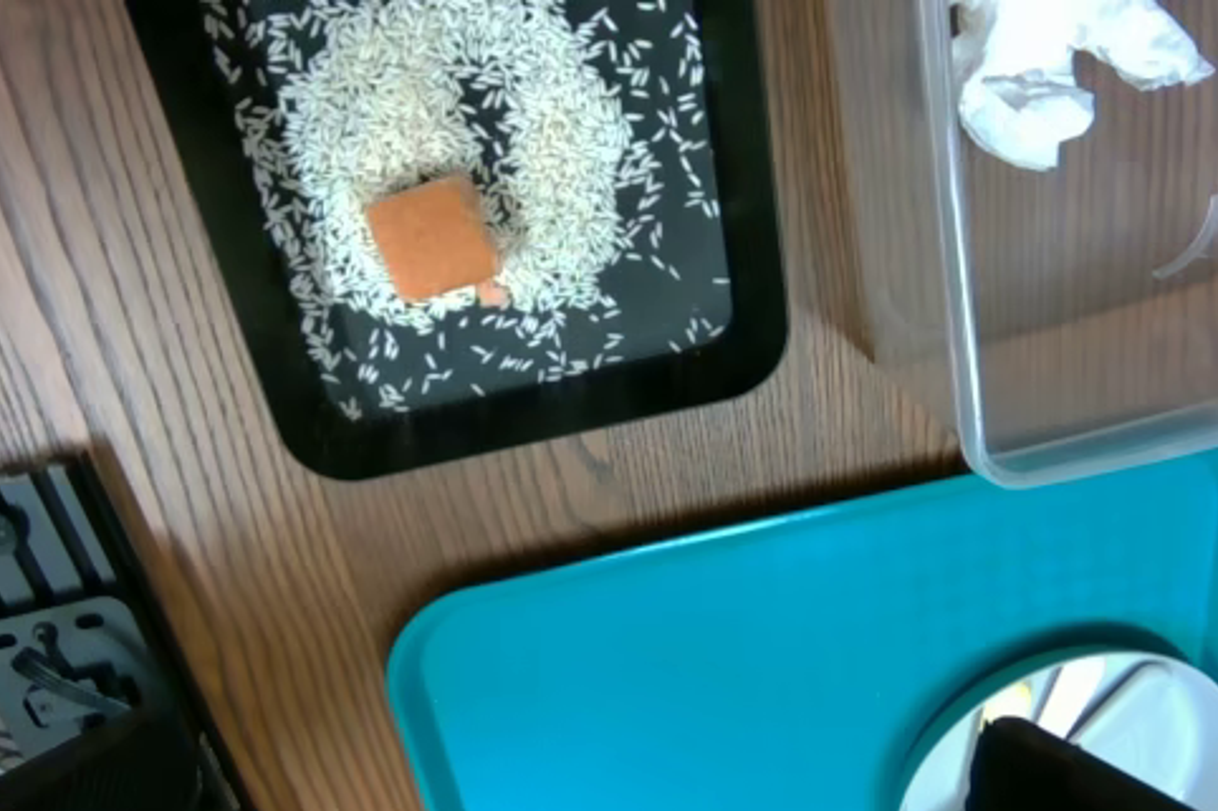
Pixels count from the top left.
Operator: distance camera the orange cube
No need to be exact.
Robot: About 0.28 m.
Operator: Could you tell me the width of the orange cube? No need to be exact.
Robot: I'd say 0.04 m.
